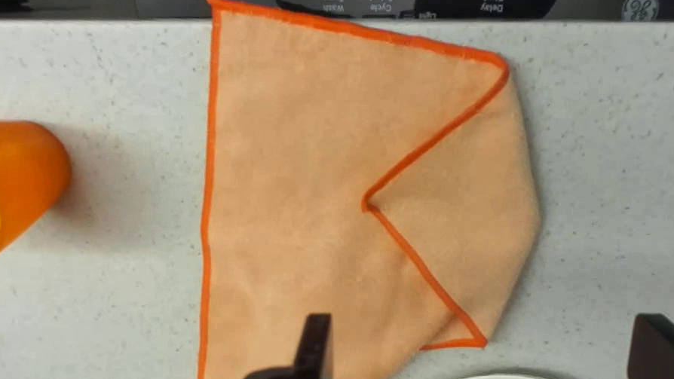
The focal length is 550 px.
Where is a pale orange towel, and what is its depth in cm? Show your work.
Location: (372, 209)
Opposite edges: (204, 198), (537, 209)
Size in the image = √((537 − 204)² + (209 − 198)²) = 333 px
Physical size ≈ 20.2 cm
Distance from the camera = focal length × physical size / size in the image = 550 × 20.2 / 333 = 33.4 cm
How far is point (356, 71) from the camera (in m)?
0.301
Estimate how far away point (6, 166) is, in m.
0.292
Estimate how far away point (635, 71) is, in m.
0.286
